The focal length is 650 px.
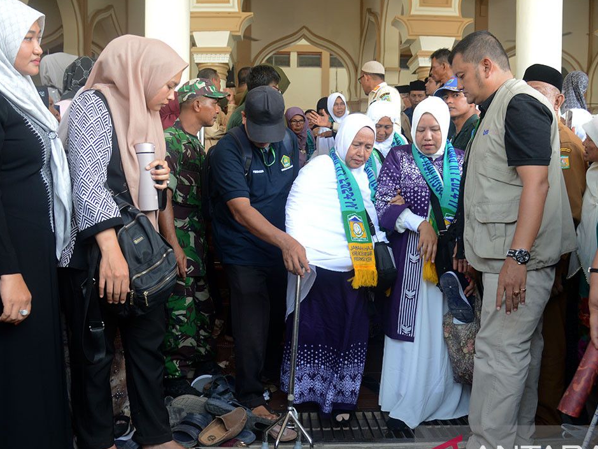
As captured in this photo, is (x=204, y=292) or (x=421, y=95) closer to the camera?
(x=204, y=292)

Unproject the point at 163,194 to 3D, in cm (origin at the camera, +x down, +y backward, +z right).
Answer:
(-13, -283, -59)

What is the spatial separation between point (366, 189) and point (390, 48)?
7.49m

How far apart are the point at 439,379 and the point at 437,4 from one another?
5943 millimetres

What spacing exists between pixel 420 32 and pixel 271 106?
5.34 metres

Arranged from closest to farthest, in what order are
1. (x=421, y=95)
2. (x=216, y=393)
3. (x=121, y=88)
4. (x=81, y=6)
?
(x=121, y=88) < (x=216, y=393) < (x=421, y=95) < (x=81, y=6)

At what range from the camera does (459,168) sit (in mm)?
3472

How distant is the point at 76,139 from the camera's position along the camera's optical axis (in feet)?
7.88

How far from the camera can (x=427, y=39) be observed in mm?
7948

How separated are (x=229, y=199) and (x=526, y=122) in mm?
1420

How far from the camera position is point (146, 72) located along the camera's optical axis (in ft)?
8.26

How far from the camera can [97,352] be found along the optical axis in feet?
7.86

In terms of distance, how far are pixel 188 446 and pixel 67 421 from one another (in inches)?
25.3

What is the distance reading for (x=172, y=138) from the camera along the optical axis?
353cm

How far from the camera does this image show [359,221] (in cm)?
338

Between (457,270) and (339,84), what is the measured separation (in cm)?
1420

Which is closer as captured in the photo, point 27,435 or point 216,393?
point 27,435

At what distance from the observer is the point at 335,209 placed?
3.40m

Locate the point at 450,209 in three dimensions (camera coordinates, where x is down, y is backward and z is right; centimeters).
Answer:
(-8, -338, 79)

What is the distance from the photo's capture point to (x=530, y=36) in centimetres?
626

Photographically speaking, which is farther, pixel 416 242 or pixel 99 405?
pixel 416 242

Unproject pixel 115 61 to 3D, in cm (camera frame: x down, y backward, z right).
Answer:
(-62, -249, -70)

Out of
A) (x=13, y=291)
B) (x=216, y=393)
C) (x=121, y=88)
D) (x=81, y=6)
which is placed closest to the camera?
(x=13, y=291)
